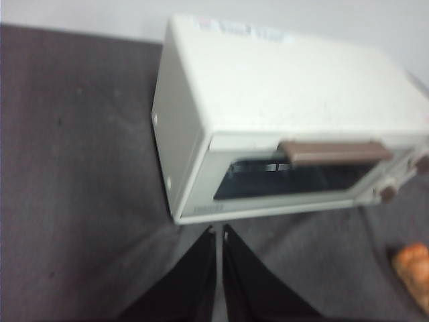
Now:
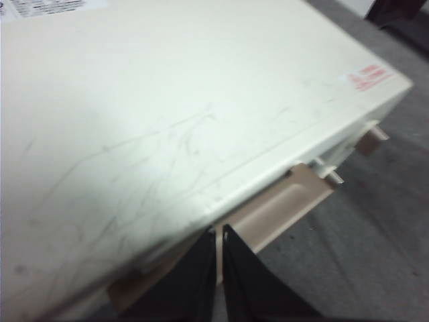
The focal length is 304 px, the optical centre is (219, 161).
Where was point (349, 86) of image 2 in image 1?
[419, 116]
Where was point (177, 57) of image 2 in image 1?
[324, 70]
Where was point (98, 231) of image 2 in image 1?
[286, 115]
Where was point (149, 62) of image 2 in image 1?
[310, 68]
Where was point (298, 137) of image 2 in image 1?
[381, 123]
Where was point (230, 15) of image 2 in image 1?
[355, 62]
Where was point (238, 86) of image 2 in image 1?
[353, 92]
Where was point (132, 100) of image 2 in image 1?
[301, 79]
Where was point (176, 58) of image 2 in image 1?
[323, 71]
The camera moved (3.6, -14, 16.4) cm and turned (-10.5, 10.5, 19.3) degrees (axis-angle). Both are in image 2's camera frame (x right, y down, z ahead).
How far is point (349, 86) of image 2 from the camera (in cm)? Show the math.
In image 1: (419, 116)
Lens distortion: small
With the camera's turn undone = (419, 116) rotated by (10.5, -10.5, -19.3) degrees = (324, 11)
Disparity in y = 11 - 86 = -75 px
Pixels from centre = 11 - 161 = -150 px
Depth = (focal length * move down - pixels from centre * move ahead) / disparity = (304 * (-14) - (-150) * 16.4) / (-75) = (-4256 - (-2460)) / (-75) = -1796 / (-75) = 23.9 cm
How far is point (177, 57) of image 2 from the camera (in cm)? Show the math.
In image 1: (324, 70)
Lens distortion: small
With the camera's turn undone = (324, 70) rotated by (10.5, -10.5, -19.3) degrees = (225, -12)
Disparity in y = -12 - 57 = -69 px
Pixels from centre = -12 - 161 = -173 px
Depth = (focal length * move down - pixels from centre * move ahead) / disparity = (304 * (-14) - (-173) * 16.4) / (-69) = (-4256 - (-2837.2)) / (-69) = -1418.8 / (-69) = 20.6 cm
